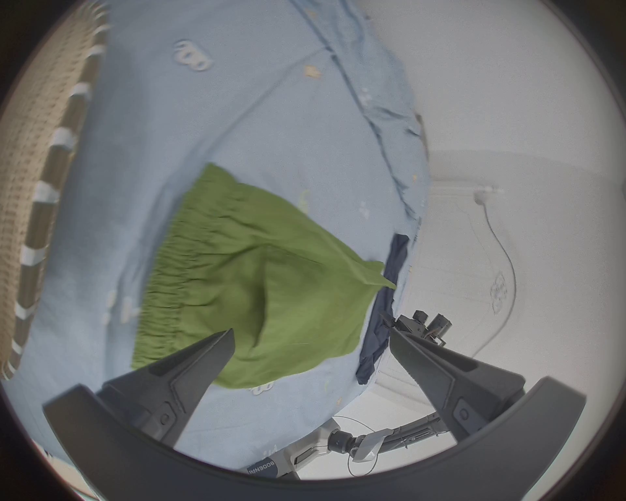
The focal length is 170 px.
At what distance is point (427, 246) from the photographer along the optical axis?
943 mm

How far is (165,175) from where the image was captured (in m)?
0.107

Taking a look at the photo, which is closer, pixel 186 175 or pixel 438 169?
pixel 186 175

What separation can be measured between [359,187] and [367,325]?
1.443 feet

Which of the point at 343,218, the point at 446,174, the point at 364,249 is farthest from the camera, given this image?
the point at 446,174

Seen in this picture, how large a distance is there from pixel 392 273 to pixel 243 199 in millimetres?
582

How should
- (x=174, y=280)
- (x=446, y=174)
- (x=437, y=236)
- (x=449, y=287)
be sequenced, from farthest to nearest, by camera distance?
(x=446, y=174) > (x=437, y=236) > (x=449, y=287) > (x=174, y=280)

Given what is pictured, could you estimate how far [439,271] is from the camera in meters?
0.844

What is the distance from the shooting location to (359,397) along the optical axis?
2.568 feet

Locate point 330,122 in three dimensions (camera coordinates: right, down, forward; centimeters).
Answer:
(3.2, -22.6, 25.2)

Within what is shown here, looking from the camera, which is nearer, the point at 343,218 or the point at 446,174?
the point at 343,218

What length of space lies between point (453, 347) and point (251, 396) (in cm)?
96.3

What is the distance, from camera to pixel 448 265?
32.29 inches

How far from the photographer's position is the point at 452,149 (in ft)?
3.679

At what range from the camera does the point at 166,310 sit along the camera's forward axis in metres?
0.104

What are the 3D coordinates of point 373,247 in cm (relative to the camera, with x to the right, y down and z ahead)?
(17.1, -1.0, 45.9)

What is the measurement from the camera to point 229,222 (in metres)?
0.147

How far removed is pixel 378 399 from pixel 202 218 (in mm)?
1161

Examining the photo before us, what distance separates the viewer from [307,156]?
228 mm

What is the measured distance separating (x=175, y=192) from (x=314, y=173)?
18.9cm

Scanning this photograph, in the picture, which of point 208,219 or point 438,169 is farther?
point 438,169

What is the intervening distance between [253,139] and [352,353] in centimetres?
58.6

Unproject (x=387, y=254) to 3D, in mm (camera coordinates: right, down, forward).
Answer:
(265, 12, 571)
